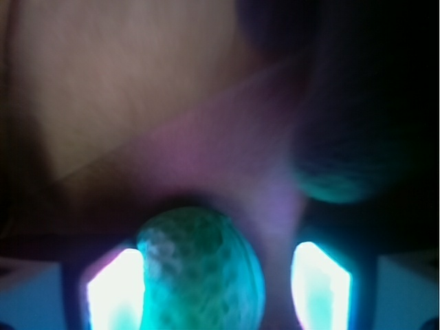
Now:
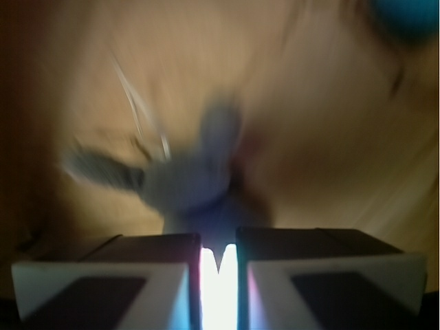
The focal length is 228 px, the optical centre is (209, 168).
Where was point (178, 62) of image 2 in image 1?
out of view
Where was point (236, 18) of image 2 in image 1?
out of view
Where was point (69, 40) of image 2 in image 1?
out of view
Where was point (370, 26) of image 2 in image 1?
out of view
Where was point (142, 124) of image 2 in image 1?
out of view
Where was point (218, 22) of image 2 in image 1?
out of view
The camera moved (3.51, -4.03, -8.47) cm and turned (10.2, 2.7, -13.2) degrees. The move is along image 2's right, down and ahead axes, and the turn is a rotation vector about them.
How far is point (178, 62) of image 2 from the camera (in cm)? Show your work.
In image 1: out of view, so can't triangulate
Depth by eye: about 10.3 cm
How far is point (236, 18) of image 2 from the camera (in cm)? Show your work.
In image 1: out of view, so can't triangulate
Depth by eye: about 9.4 cm
